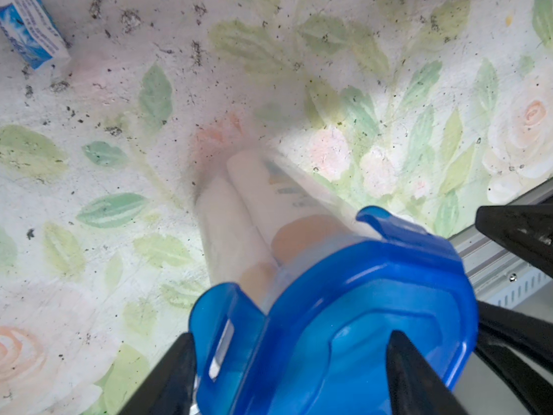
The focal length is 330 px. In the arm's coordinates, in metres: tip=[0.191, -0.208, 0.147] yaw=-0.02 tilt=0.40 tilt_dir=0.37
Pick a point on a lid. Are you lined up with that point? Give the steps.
Lid: pixel (290, 366)
Going straight down, the gripper lands at: (295, 353)
Offset right in the image ~ -0.003 m
Offset up in the image ~ 0.001 m
Image right, in the arm's axes = (cos(yaw), sin(yaw)) = (cos(-0.02), sin(-0.02)) = (1.000, -0.020)
Image up, in the arm's axes = (-sin(yaw), cos(yaw)) = (0.020, 1.000)
Move = offset right * image right + offset up * image up = -0.003 * (1.000, -0.020) + 0.001 * (0.020, 1.000) = (-0.003, 0.001) m
Target = tip + move = (0.191, -0.208) + (-0.003, 0.001) = (0.188, -0.207) m
Length of the move = sqrt((-0.003)**2 + 0.001**2) = 0.003 m
Lined up (within 0.02 m)? 0.003 < 0.02, so yes
